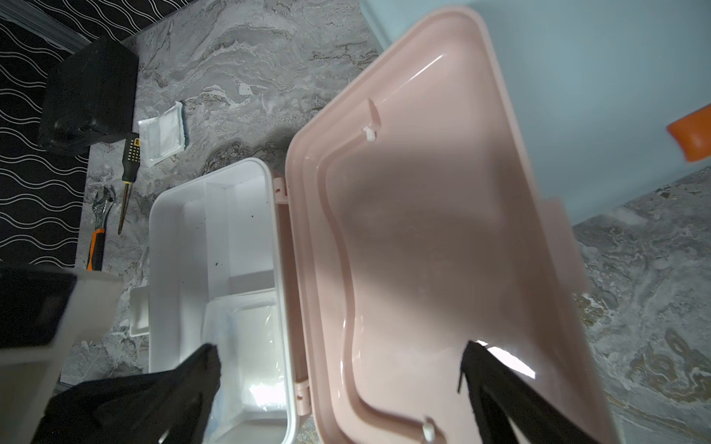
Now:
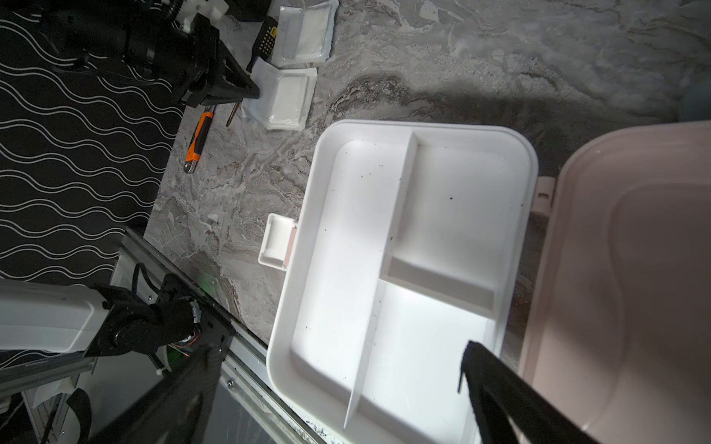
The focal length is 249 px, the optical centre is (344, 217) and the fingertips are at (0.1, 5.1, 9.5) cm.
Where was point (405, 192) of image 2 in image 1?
[223, 226]
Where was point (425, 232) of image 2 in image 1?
[240, 249]
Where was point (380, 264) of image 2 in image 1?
[209, 289]
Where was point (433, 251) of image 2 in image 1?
[248, 258]
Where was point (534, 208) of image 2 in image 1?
[276, 200]
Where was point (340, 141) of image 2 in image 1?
[173, 208]
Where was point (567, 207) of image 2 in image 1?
[296, 191]
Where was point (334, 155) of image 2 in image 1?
[175, 220]
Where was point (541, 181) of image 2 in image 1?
[275, 182]
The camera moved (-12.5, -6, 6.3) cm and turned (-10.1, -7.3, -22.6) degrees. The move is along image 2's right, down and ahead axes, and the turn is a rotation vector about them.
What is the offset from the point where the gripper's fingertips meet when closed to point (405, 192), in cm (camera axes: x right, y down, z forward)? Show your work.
Match in image 1: (223, 226)
Lens distortion: small
Without the rotation = (223, 226) rotated by (10.1, 7.3, 22.6) degrees = (271, 143)
Parallax in x = 271 - 405 = -134 px
Pixels from centre = 271 - 344 = -73 px
Depth = (focal length × move right - pixels from centre × move ahead) / parallax = (249 × (-12.5) - (-73) × 6.3) / (-134) = (-3112.5 - (-459.9)) / (-134) = -2652.6 / (-134) = 19.8 cm
Right of the camera ≈ 4.8 cm
Down from the camera ≈ -1.8 cm
From the fingertips = (right, down, depth) - fingertips = (4.8, -1.8, 19.8) - (0.1, 5.1, 9.5) = (4.7, -6.9, 10.3) cm
Between the fingers? no
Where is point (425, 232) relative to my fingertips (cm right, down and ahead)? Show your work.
Match in image 1: (240, 249)
Lens distortion: small
Without the rotation = (240, 249) rotated by (10.1, 7.3, 22.6) degrees = (279, 171)
Parallax in x = 279 - 425 = -146 px
Pixels from centre = 279 - 344 = -65 px
Depth = (focal length × move right - pixels from centre × move ahead) / parallax = (249 × (-12.5) - (-65) × 6.3) / (-146) = (-3112.5 - (-409.5)) / (-146) = -2703 / (-146) = 18.5 cm
Right of the camera = (x - centre x) × depth / focal length = (425 - 344) × 18.5 / 249 = 6.0 cm
Down from the camera = (y - centre y) × depth / focal length = (232 - 217) × 18.5 / 249 = 1.1 cm
From the fingertips = (right, down, depth) - fingertips = (6.0, 1.1, 18.5) - (0.1, 5.1, 9.5) = (5.9, -4.0, 9.0) cm
Between the fingers? no
